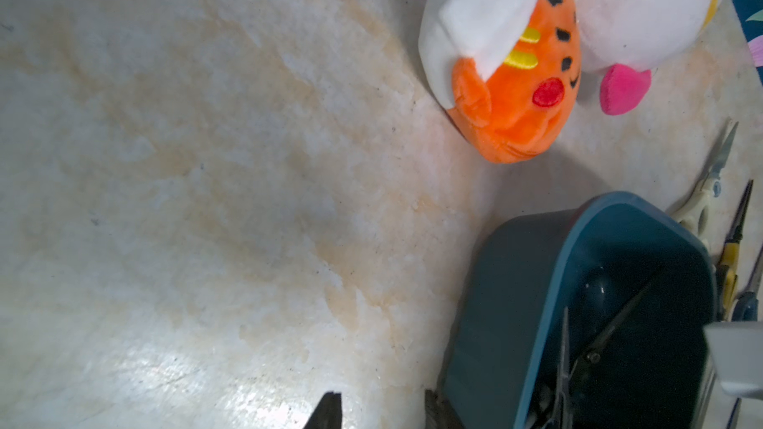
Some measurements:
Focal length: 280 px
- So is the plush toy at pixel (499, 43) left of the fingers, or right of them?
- Right.
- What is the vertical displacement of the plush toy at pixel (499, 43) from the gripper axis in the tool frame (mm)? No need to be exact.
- Up by 105 millimeters.
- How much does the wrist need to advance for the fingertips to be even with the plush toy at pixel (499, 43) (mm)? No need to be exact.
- 71 millimeters.
